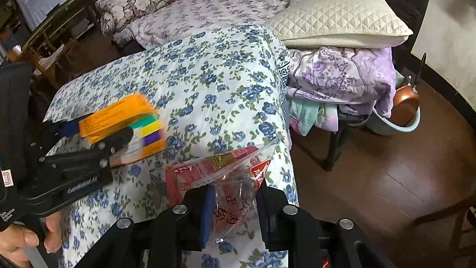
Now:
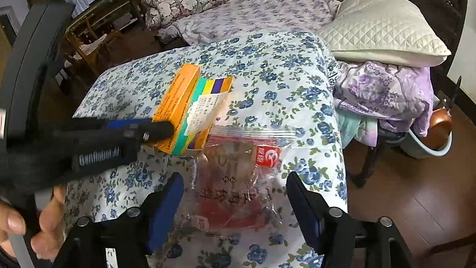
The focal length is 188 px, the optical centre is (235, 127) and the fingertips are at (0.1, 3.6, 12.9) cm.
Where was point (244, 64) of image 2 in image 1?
[185, 67]
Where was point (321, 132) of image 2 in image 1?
[263, 134]
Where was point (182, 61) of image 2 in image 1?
[128, 71]
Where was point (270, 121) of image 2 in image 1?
[209, 127]
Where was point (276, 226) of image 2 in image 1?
[223, 236]
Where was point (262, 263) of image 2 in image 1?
out of view
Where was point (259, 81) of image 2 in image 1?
[200, 85]
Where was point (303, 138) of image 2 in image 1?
[243, 142]
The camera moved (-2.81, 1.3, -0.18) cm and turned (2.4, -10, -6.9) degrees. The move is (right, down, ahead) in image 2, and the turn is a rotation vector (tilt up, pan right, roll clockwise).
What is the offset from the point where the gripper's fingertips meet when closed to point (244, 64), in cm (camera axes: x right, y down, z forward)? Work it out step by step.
Match in image 1: (185, 67)
Lens distortion: too large to triangulate
Depth ≈ 25.5 cm
Right of the camera ≈ 1.2 cm
Down from the camera ≈ -9.0 cm
Offset = (right, down, depth) − fingertips = (1.2, -9.0, 25.5) − (0.1, 3.6, 12.9) = (1.1, -12.6, 12.6) cm
Between the fingers? no
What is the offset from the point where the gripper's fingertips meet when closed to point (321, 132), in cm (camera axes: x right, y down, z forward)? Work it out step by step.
Match in image 1: (263, 134)
Lens distortion: too large to triangulate
Depth ≈ 16.3 cm
Right of the camera ≈ 8.1 cm
Down from the camera ≈ 0.5 cm
Offset = (right, down, depth) − fingertips = (8.1, 0.5, 16.3) − (0.1, 3.6, 12.9) = (8.0, -3.1, 3.4) cm
Between the fingers? no
